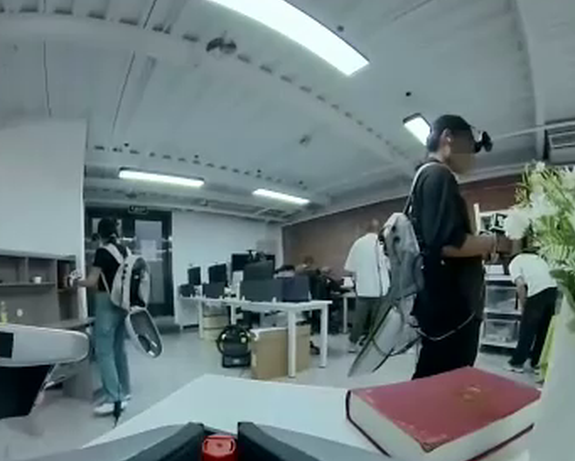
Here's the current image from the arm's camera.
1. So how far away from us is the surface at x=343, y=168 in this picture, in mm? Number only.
4475
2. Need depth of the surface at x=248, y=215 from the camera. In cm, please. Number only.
498.3
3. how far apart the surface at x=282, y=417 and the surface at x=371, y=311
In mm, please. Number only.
3126
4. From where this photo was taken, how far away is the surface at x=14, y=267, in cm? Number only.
121.7
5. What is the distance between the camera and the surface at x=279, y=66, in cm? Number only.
231.5
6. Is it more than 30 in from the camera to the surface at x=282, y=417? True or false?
False
